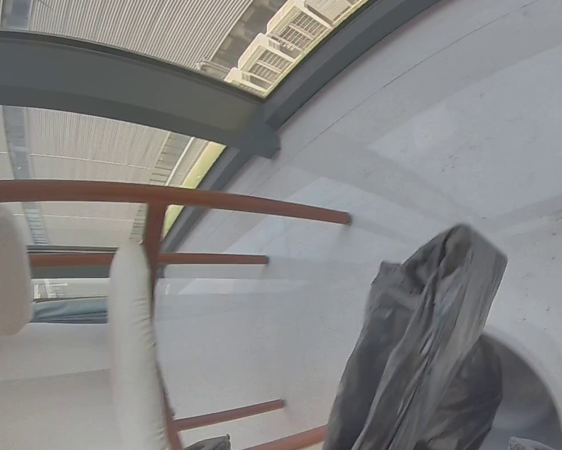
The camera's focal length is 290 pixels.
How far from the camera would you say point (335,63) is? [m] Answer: 0.749 meters
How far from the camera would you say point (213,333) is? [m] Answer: 1.157 meters
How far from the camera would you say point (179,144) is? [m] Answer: 1.130 meters
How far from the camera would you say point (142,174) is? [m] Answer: 1.155 meters
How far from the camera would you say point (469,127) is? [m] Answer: 0.439 meters
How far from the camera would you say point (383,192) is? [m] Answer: 0.566 meters
